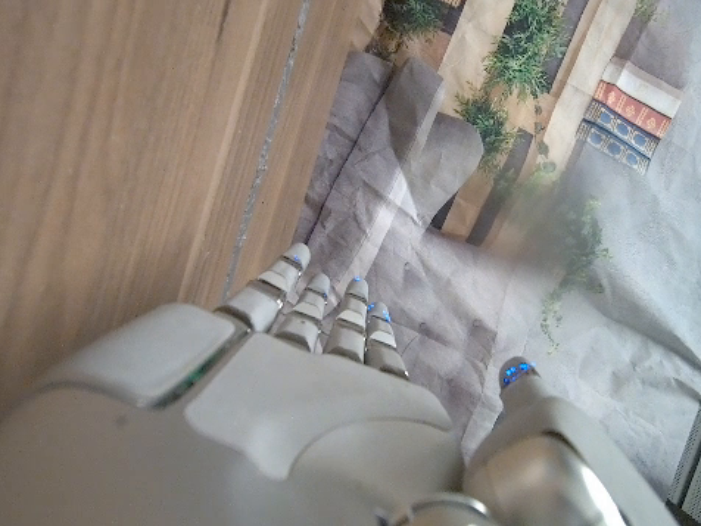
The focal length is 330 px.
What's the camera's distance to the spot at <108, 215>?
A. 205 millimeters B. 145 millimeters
B
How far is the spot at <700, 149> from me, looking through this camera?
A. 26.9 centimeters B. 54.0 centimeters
B
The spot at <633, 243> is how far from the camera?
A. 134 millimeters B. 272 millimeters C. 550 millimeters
C
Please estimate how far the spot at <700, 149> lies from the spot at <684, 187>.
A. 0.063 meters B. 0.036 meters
A
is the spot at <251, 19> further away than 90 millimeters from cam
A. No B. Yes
B
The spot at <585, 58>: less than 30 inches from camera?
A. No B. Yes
B
